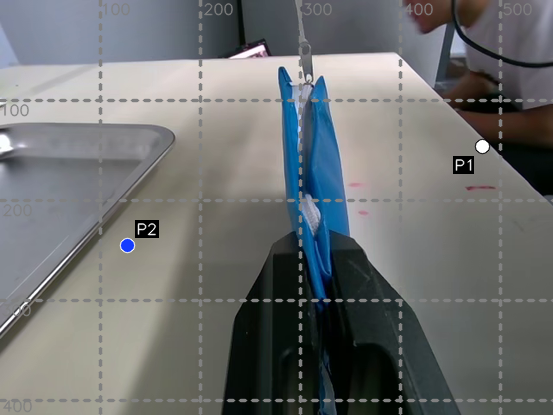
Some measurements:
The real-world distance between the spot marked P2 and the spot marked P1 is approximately 30 cm.
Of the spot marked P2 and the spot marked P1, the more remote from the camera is the spot marked P1.
